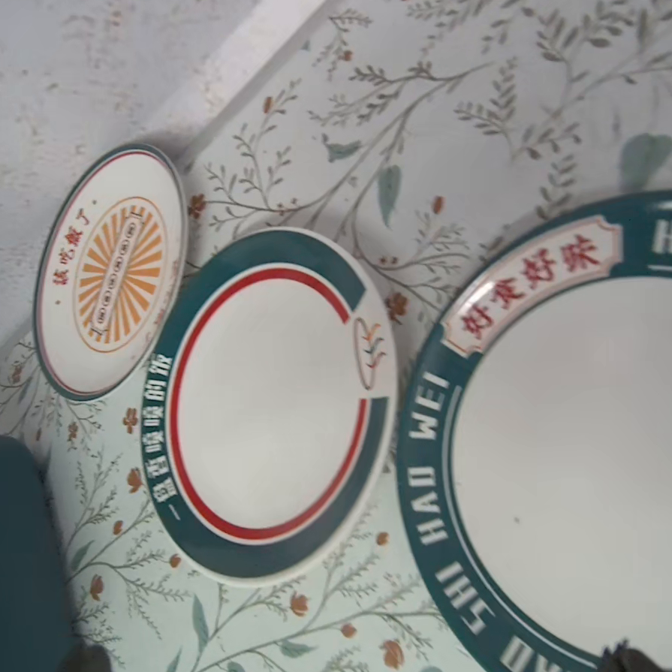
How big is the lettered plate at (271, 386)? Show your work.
True size ≈ 17.6 cm
Edge pixels: (240, 583), (295, 230)
Apparent size = sqrt((295 - 240)^2 + (583 - 230)^2) = 357 px
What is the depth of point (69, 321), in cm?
39.9
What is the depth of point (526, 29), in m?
0.241
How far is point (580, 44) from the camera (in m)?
0.226
